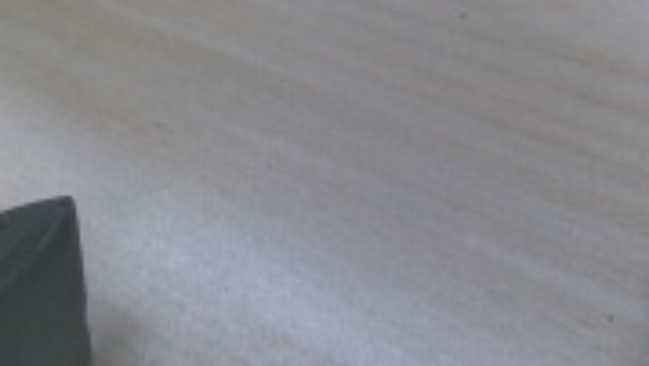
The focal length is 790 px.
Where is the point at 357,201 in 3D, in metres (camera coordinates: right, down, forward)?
(0.005, 0.003, 0.112)

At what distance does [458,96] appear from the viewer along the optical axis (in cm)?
12.0

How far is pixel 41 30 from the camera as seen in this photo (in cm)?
12.7

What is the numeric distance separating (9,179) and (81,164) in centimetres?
1.0

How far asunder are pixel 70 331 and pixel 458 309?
1.91 inches

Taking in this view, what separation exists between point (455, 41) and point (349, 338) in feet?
0.17

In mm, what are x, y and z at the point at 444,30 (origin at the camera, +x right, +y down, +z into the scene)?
(19, -24, 126)

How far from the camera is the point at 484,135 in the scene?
0.12 m

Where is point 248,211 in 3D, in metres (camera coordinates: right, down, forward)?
(-0.011, 0.004, 0.111)

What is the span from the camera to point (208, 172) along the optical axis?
11.4cm

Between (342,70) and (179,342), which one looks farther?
(342,70)

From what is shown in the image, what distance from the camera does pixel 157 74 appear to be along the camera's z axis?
0.12m

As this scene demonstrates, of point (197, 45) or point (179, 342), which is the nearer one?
point (179, 342)

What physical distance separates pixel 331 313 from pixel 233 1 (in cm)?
5.6

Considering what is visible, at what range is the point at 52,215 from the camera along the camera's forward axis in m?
0.08

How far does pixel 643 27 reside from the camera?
0.13 m

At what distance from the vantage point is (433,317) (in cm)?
10.3

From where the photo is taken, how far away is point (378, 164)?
0.11 metres

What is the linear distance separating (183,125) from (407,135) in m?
0.03

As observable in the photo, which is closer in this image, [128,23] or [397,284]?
[397,284]

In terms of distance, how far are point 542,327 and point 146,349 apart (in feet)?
0.17
